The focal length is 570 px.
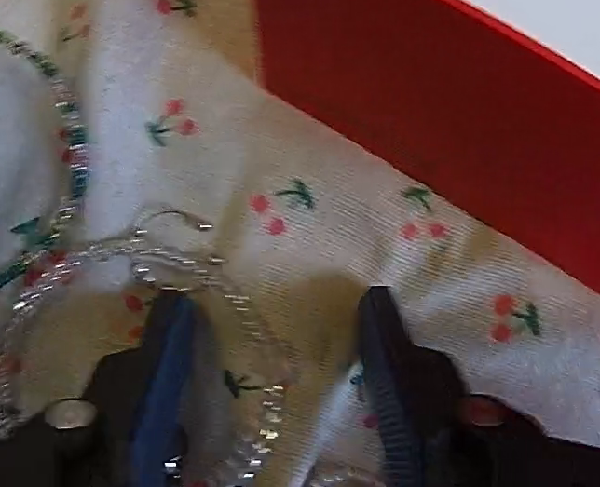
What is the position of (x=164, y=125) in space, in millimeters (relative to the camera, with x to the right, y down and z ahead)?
(-31, -26, 126)

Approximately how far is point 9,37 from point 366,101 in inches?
3.74

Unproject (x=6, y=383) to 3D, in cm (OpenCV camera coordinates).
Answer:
(-6.0, 3.1, 10.7)

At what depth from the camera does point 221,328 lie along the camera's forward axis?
0.113 metres

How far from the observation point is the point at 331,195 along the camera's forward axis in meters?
0.119

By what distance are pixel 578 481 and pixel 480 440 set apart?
0.053 feet

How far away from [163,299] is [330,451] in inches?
1.69

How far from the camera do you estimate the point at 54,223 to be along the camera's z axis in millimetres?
116

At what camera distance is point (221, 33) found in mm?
134

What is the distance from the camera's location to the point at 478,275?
0.113m

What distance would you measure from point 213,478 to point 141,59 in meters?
0.094

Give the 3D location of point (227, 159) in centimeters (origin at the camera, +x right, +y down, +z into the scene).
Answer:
(-1.6, -1.8, 12.3)

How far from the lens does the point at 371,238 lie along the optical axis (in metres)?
0.115

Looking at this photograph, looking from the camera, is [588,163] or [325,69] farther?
[325,69]

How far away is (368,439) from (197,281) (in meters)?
0.046

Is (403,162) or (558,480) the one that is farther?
(403,162)

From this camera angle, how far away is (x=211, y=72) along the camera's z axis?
13.0 centimetres

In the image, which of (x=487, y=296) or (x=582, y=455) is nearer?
(x=582, y=455)

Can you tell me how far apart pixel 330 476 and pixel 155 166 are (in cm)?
7.4

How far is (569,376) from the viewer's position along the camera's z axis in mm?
106

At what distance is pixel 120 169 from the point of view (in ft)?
0.397
